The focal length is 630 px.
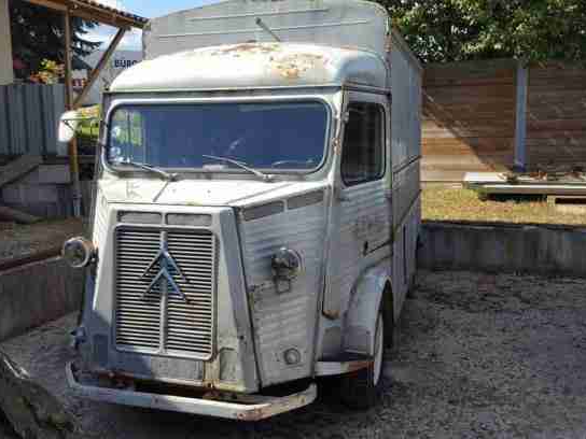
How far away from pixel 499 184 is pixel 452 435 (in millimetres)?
8093

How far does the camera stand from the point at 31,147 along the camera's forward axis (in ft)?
38.0

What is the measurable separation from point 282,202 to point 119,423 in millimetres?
2005

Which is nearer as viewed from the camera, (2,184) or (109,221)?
(109,221)

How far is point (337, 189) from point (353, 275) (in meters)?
0.66

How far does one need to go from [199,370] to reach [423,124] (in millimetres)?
10995

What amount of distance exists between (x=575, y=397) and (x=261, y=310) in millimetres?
2728

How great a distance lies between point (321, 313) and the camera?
413 cm

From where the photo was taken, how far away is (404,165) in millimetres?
6319

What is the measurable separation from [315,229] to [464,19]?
1036 centimetres

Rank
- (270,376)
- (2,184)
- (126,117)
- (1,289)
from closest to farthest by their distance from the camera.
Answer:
(270,376)
(126,117)
(1,289)
(2,184)

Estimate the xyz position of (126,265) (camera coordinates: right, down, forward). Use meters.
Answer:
(-1.05, 0.29, 3.97)

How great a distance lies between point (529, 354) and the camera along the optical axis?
579 cm

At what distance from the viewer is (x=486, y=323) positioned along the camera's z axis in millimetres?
6626

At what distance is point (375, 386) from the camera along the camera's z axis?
465 cm

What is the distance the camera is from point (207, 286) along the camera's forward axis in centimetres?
381

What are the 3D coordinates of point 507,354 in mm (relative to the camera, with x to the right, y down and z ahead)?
(1952, 1229, 5781)

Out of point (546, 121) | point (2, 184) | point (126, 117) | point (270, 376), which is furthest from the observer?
point (546, 121)

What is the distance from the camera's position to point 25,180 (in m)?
10.9

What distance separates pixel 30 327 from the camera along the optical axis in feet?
20.7

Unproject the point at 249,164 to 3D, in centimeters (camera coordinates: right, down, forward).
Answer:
(-30, -39, 441)

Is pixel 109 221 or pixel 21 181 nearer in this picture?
pixel 109 221

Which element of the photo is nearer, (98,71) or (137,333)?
(137,333)
